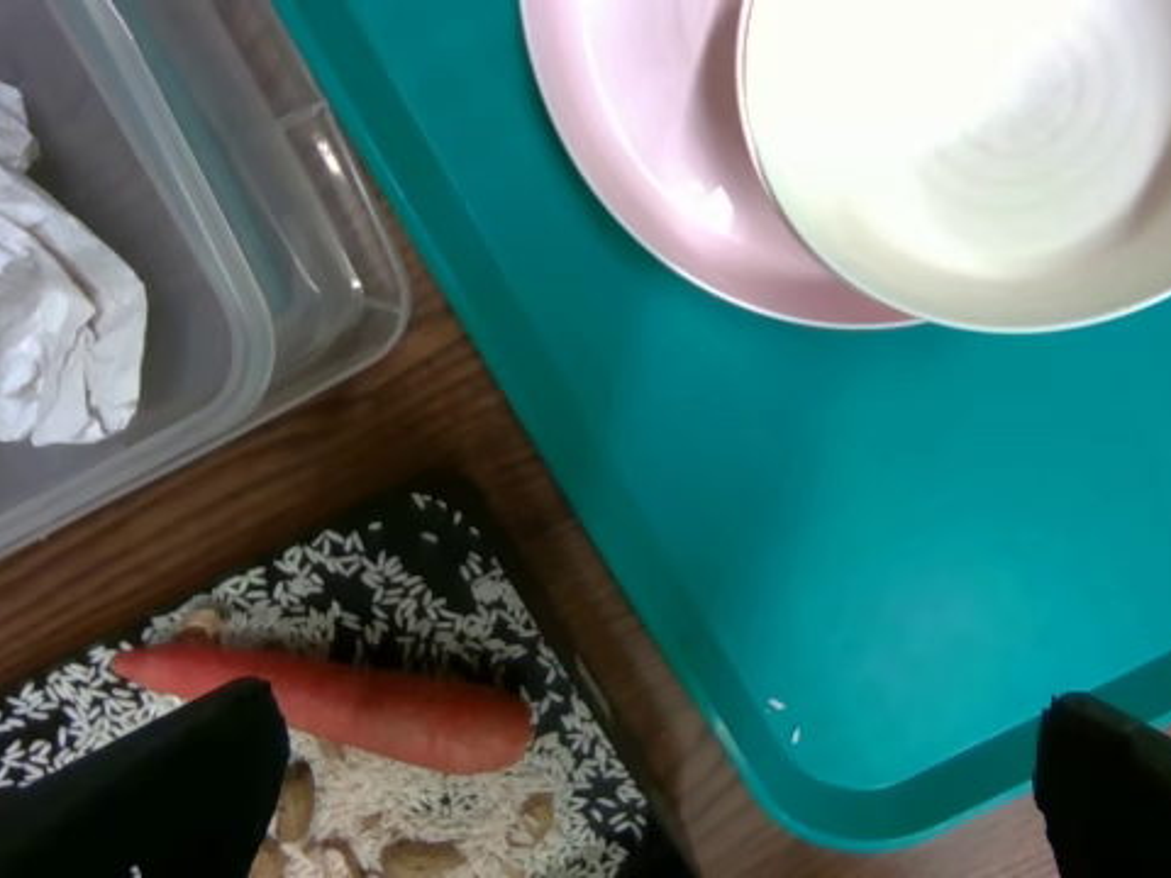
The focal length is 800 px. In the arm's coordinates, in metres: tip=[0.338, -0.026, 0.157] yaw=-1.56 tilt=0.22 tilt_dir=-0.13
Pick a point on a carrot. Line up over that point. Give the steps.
Carrot: at (442, 723)
Spot straight below the gripper: (645, 428)
Gap right in the image ≈ -0.063 m
Gap up in the image ≈ -0.088 m
Image right, in the arm's axes = (cos(yaw), sin(yaw)) = (cos(-1.56), sin(-1.56)) = (0.011, -1.000)
Image up, in the arm's axes = (-sin(yaw), cos(yaw)) = (1.000, 0.011)
Move = gap right × image right + gap up × image up = -0.063 × (0.011, -1.000) + (-0.088) × (1.000, 0.011) = (-0.089, 0.062) m
Goal = tip + move = (0.338, -0.026) + (-0.089, 0.062) = (0.249, 0.036) m
Distance to move = √((-0.089)² + 0.062²) = 0.108 m
Lined up before moving (within 0.02 m)? 0.108 ≥ 0.02, so no
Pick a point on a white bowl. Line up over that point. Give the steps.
White bowl: at (1033, 223)
Spot straight below the gripper: (645, 428)
Gap right in the image ≈ 0.101 m
Gap up in the image ≈ 0.063 m
Image right, in the arm's axes = (cos(yaw), sin(yaw)) = (cos(-1.56), sin(-1.56)) = (0.011, -1.000)
Image up, in the arm's axes = (-sin(yaw), cos(yaw)) = (1.000, 0.011)
Move = gap right × image right + gap up × image up = 0.101 × (0.011, -1.000) + 0.063 × (1.000, 0.011) = (0.064, -0.100) m
Goal = tip + move = (0.338, -0.026) + (0.064, -0.100) = (0.402, -0.126) m
Distance to move = √(0.064² + (-0.100)²) = 0.119 m
Lined up before moving (within 0.02 m)? 0.119 ≥ 0.02, so no
